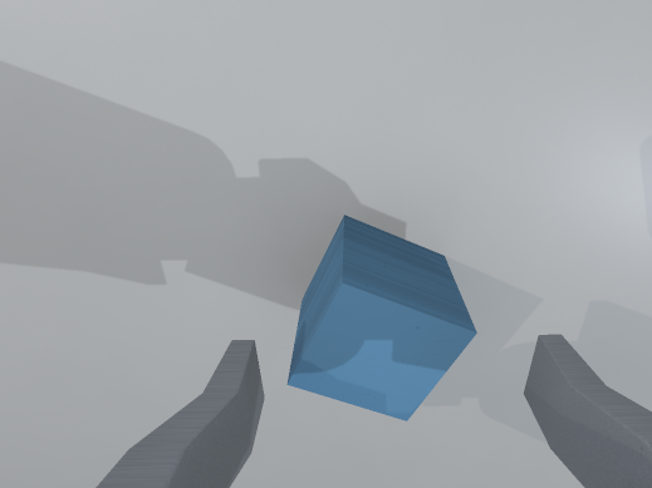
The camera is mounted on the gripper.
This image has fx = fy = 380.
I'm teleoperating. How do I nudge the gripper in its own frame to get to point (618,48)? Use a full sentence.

To bring the fingertips to point (618,48), the gripper must move 61 mm right, 80 mm up and 38 mm forward.

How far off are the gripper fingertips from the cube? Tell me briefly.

Straight-line range from the fingertips to the cube: 17 mm.

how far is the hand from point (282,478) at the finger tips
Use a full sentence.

The separation between the fingertips and point (282,478) measures 135 mm.

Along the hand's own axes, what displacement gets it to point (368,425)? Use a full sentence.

From the current fingertip position, point (368,425) is reached by moving 4 mm left, 79 mm down and 40 mm forward.

